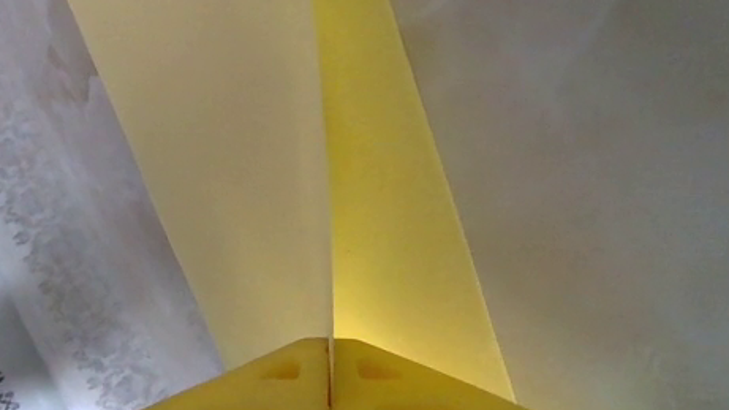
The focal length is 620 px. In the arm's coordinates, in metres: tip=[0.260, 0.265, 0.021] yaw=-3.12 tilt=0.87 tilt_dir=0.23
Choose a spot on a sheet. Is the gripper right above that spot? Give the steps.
Sheet: at (182, 35)
Where the gripper would land: (375, 334)
Offset right in the image ~ -0.048 m
Offset up in the image ~ 0.035 m
Image right, in the arm's axes = (cos(yaw), sin(yaw)) = (cos(-3.12), sin(-3.12)) = (-1.000, -0.022)
Image up, in the arm's axes = (-sin(yaw), cos(yaw)) = (0.022, -1.000)
Move = offset right * image right + offset up * image up = -0.048 * (-1.000, -0.022) + 0.035 * (0.022, -1.000) = (0.049, -0.034) m
Target = tip + move = (0.260, 0.265) + (0.049, -0.034) = (0.309, 0.231) m
Length of the move = sqrt(0.049**2 + (-0.034)**2) = 0.060 m
Lined up (within 0.02 m)? 0.060 >= 0.02, so no
